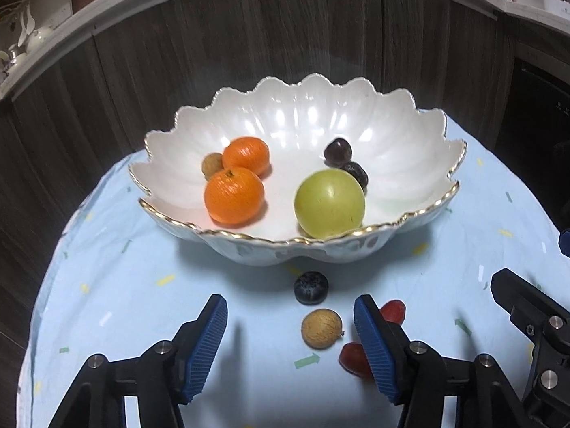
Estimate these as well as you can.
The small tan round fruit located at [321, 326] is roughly 23 mm across.
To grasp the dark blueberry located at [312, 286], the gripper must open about 21 mm.
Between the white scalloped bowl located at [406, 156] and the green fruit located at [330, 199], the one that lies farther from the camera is the white scalloped bowl.
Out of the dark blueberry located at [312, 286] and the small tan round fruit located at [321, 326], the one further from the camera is the dark blueberry.
